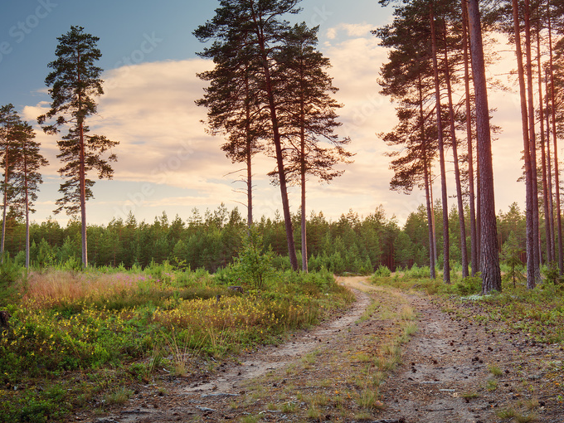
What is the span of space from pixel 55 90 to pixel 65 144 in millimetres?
3544

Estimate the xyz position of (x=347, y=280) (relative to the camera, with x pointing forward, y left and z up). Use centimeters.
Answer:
(3883, -642, -669)

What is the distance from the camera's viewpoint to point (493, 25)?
1963 centimetres

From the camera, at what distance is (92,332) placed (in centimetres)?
840

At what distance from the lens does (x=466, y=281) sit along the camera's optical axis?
18.0m

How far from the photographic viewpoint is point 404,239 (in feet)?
251

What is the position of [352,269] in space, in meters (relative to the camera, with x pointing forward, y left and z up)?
(61.54, -10.95, -8.96)

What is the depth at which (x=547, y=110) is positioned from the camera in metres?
23.7

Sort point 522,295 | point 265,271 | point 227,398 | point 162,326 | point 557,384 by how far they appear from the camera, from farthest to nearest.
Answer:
1. point 265,271
2. point 522,295
3. point 162,326
4. point 227,398
5. point 557,384

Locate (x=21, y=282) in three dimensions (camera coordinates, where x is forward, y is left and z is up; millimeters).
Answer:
(13182, 7651, -2108)

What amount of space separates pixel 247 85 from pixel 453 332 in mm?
17948

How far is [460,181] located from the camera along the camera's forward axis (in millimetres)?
25004

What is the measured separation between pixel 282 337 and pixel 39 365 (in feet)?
16.4

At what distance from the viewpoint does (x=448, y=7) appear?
1958 cm

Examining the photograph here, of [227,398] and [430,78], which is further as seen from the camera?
[430,78]

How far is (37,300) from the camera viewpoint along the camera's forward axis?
1196 cm

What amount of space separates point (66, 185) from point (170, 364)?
1042 inches

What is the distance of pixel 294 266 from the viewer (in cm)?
2185

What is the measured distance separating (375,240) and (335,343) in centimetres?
6836

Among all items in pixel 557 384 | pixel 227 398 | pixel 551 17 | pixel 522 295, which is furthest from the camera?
pixel 551 17

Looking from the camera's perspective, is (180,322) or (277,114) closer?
(180,322)

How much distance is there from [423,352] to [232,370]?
3.79 metres

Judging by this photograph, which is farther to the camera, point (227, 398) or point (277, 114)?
point (277, 114)
